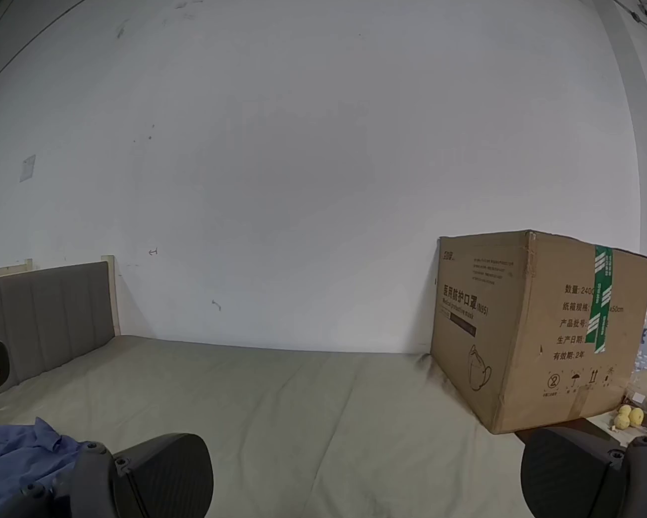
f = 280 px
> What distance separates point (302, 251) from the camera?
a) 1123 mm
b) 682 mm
a
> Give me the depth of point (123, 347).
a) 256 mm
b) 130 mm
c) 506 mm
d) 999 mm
d
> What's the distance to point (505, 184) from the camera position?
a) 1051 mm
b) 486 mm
a
